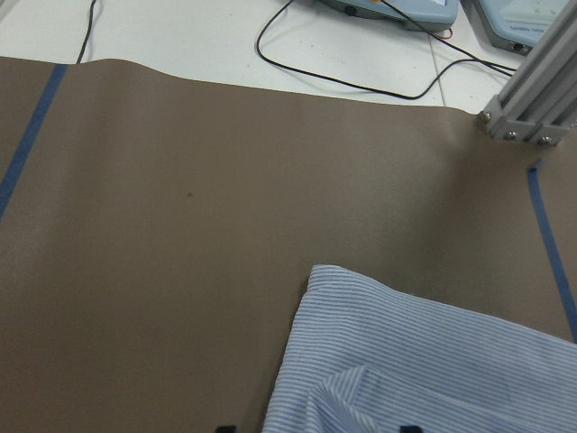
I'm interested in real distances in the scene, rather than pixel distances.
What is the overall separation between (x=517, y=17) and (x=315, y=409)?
65.4 cm

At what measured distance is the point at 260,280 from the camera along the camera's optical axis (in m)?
0.274

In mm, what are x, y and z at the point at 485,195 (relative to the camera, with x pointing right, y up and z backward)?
(159, 19, -338)

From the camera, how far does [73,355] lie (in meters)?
0.234

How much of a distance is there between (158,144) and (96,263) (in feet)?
0.335

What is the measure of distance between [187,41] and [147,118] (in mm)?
259

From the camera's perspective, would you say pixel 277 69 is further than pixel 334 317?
Yes

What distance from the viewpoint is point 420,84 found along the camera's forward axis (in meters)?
0.562

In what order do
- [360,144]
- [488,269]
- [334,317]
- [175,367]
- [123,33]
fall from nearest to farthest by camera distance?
[175,367] → [334,317] → [488,269] → [360,144] → [123,33]

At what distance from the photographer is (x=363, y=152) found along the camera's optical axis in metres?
0.344

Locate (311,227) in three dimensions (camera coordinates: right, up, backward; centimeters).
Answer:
(1.6, -0.6, -30.0)

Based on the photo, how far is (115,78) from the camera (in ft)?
1.116

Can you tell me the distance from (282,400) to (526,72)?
0.987 feet

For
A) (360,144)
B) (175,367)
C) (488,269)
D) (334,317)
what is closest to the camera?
(175,367)

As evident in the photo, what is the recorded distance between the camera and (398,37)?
1.984 ft

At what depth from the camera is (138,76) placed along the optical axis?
13.58 inches

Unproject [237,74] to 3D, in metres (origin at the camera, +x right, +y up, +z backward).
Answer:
(-0.064, 0.179, -0.520)

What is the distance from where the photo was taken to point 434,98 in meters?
0.551

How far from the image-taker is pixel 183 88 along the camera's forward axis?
0.348 metres

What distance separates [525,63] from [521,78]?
12 millimetres

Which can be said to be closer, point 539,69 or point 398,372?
point 398,372

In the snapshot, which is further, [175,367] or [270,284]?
[270,284]

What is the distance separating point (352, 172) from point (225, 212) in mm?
106
